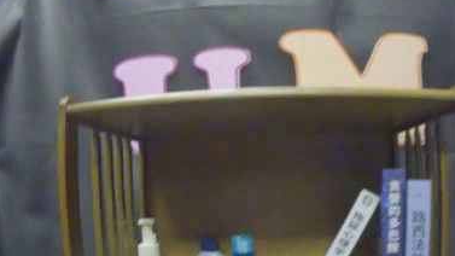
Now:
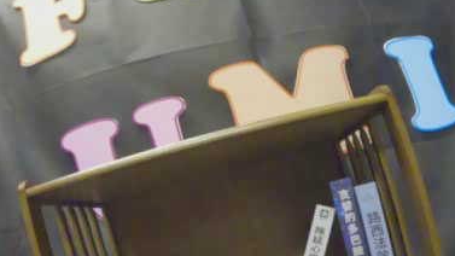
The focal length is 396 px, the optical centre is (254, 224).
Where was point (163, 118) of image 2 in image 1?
[224, 67]
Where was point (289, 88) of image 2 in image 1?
[359, 66]
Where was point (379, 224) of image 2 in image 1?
[423, 224]
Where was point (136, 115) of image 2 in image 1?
[198, 58]
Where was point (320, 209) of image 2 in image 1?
[365, 195]
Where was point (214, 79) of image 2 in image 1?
[285, 39]
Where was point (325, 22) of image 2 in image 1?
[411, 11]
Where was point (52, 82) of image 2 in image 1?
[119, 11]
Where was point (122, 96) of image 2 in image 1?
[188, 37]
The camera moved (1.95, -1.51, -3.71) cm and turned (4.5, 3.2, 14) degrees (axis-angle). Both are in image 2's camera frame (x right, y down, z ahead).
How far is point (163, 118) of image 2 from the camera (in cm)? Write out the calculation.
In image 1: (224, 67)
Lens distortion: too large to triangulate
Depth ≈ 84.6 cm
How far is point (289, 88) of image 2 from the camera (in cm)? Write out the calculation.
In image 1: (359, 66)
Lens distortion: too large to triangulate
Depth ≈ 87.5 cm
